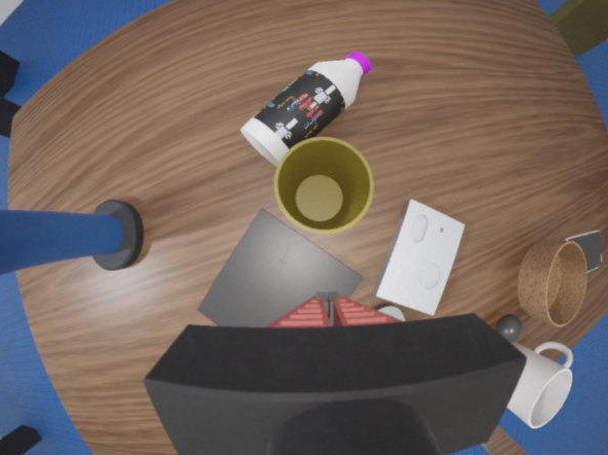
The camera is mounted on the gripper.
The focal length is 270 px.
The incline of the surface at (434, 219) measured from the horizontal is 0°.
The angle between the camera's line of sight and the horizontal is 88°.
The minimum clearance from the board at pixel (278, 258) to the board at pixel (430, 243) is 1.8 cm.
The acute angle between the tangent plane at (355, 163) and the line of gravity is 9°.
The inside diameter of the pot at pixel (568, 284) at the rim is 11.2 cm.
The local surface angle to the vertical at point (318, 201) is 90°.
